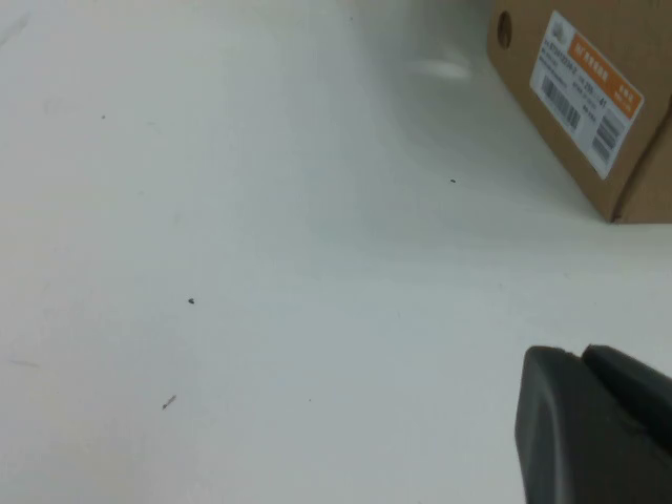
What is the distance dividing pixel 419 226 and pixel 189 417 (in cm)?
15.9

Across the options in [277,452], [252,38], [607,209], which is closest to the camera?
[277,452]

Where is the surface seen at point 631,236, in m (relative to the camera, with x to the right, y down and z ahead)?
(0.162, -0.016, 0.349)

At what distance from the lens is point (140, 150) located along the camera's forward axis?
358 mm

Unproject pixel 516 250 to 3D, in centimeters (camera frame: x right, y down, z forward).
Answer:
(9.5, -0.8, 33.0)

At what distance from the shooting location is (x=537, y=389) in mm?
97

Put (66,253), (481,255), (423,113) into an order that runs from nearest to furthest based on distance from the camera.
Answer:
(66,253), (481,255), (423,113)

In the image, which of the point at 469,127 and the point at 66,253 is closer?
the point at 66,253

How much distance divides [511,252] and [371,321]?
0.09 metres

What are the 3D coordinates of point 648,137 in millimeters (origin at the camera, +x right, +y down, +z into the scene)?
(155, -64, 315)

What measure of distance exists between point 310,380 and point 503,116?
0.26 metres

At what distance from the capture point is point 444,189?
1.190 feet

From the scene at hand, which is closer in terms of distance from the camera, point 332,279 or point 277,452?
point 277,452

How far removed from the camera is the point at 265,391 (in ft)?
0.82

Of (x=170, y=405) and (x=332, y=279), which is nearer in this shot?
(x=170, y=405)

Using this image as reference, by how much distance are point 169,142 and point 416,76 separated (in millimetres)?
192

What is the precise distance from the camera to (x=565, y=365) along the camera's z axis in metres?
0.10

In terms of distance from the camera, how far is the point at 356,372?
0.857 feet

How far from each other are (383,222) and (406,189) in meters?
0.03

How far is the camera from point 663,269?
331 millimetres

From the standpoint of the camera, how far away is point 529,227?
1.133ft

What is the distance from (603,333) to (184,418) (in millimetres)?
189

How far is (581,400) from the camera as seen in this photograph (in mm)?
89
